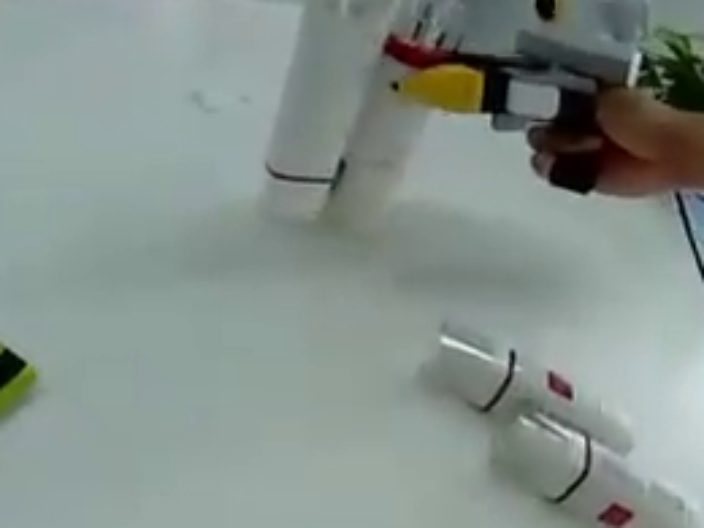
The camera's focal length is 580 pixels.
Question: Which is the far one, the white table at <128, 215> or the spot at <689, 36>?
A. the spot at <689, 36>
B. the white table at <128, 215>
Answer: A

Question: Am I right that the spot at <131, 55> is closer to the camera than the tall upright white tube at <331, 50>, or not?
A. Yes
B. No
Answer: B

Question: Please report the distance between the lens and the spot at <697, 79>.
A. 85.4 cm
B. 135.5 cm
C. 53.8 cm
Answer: A

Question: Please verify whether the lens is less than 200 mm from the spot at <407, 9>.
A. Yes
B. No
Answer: B

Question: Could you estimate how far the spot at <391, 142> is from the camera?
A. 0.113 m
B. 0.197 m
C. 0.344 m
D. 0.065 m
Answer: C

